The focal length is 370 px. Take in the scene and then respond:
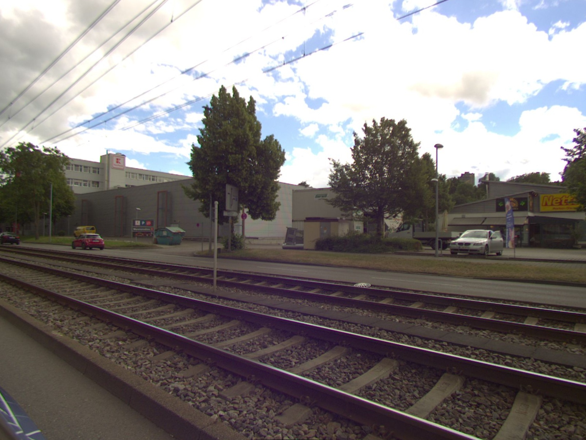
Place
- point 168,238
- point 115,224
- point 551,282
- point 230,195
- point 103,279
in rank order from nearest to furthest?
point 103,279
point 551,282
point 230,195
point 168,238
point 115,224

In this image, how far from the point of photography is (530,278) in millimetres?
12857

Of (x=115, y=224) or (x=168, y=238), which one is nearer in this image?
(x=168, y=238)

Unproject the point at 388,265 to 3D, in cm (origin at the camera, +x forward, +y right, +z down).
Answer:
(1721, 447, 208)

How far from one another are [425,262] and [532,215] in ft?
100

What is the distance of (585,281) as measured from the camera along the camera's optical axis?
11.9 m

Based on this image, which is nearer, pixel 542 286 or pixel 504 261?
pixel 542 286

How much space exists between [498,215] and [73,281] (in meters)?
41.4

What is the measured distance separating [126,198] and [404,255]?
199 feet

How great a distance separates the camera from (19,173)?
54.2m

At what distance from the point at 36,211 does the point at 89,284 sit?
58785 mm

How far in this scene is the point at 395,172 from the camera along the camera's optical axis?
2258cm

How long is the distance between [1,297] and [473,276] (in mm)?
14688

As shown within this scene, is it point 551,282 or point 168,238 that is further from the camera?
point 168,238

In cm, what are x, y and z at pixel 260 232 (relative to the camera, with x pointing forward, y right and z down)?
(5592, -493, 180)

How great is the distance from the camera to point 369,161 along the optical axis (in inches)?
909

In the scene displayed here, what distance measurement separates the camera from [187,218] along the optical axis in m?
57.1

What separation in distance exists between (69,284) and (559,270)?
16.4 metres

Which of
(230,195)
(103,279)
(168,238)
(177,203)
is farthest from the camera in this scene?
(177,203)

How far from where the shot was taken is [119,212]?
68972 mm

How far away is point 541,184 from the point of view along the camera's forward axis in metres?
40.9

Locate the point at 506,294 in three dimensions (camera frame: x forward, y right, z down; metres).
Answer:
(9.45, 5.51, 1.87)

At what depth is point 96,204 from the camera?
75.9 meters
